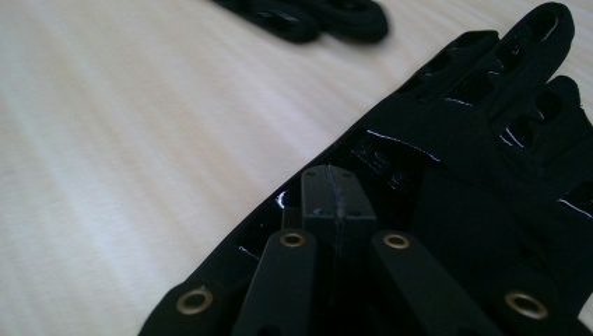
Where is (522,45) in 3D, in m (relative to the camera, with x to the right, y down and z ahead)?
(0.107, -0.058, 0.143)

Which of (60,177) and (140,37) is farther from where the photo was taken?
(140,37)

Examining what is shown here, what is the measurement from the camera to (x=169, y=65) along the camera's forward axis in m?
0.141

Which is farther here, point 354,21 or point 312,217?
point 354,21

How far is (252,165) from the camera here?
124 mm

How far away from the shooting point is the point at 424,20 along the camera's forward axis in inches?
6.22

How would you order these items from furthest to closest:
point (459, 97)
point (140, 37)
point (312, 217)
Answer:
point (140, 37), point (459, 97), point (312, 217)

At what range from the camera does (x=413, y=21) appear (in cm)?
15.7

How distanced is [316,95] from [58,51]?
0.124 metres

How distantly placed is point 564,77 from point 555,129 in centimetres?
3.4

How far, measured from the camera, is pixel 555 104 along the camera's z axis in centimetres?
12.5

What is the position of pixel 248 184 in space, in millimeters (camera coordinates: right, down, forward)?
(-19, 7, 121)

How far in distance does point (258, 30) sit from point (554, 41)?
0.469 feet

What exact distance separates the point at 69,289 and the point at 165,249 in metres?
0.034

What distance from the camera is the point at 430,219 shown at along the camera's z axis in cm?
9.7

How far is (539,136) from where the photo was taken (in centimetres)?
11.7

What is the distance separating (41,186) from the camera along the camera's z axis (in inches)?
4.64
